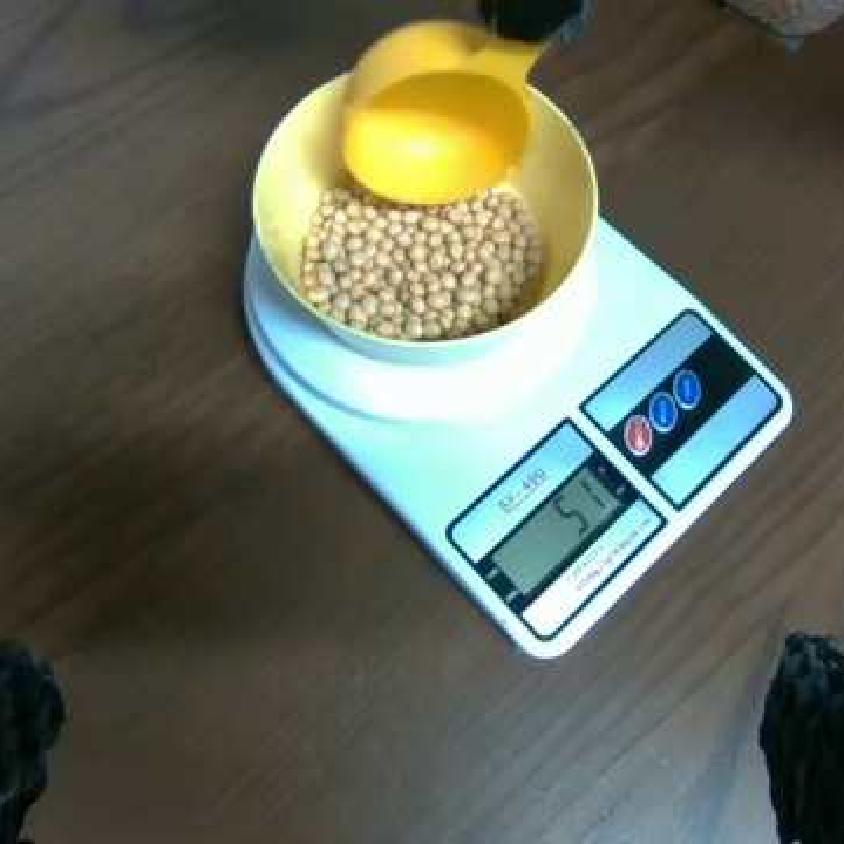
<question>In image terms, is the white scale at column 727, row 446 left of the end effector? (Y/N)</question>
<answer>N</answer>
<question>Fingertips to the round buttons at column 666, row 409, what's the distance (mm)? No need to be exact. Say it as you would aloud.</question>
<answer>Two hundred thirty-two millimetres</answer>
<question>Current distance from fingertips to the grey display at column 573, row 538 (mm)? No need to be exact. Say it as you would aloud.</question>
<answer>One hundred ninety-nine millimetres</answer>
<question>how much further forward from the fingertips to the white scale at column 727, row 446
(in mm) No need to be exact. Say it as you would aloud.</question>
<answer>One hundred ninety-four millimetres</answer>
